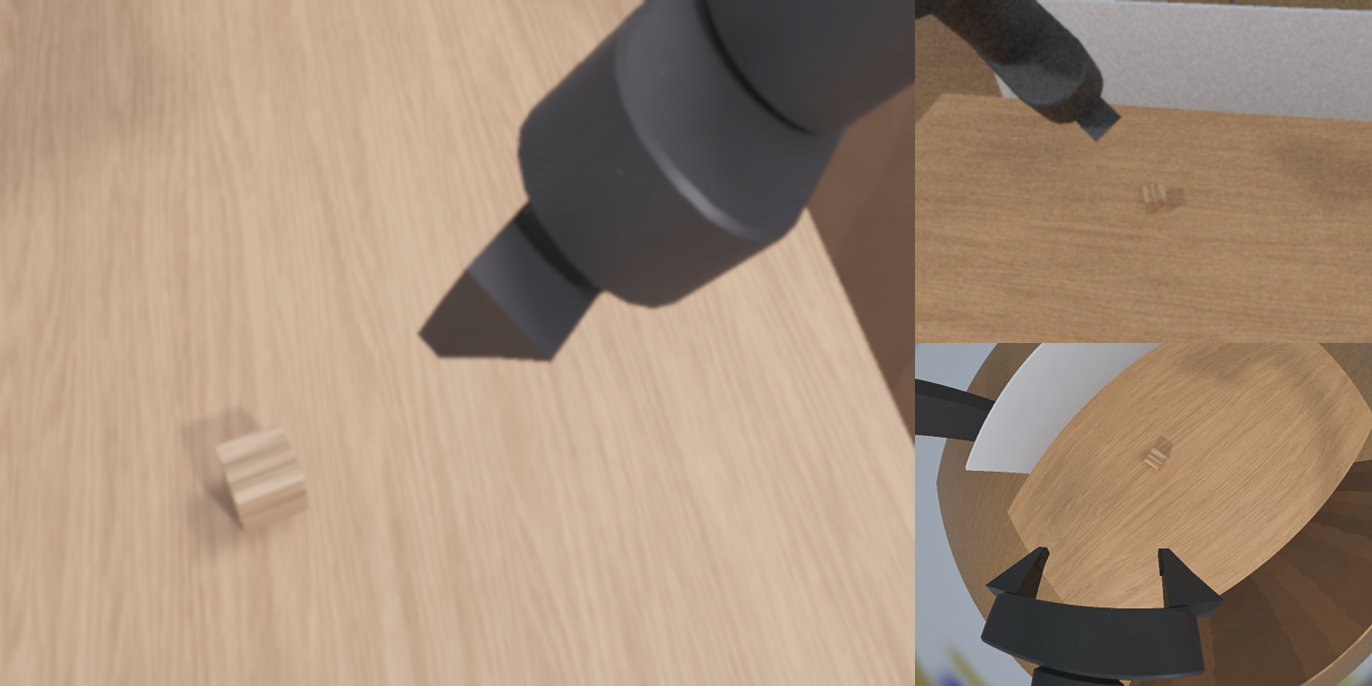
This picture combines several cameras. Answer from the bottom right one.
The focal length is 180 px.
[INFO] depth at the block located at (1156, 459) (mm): 354
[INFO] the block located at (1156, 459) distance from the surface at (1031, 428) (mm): 593
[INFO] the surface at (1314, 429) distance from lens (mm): 271
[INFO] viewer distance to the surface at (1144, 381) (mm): 368
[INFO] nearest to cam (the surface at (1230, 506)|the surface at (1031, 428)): surface at (1230, 506)
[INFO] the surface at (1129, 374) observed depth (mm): 374
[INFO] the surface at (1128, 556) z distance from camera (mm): 431
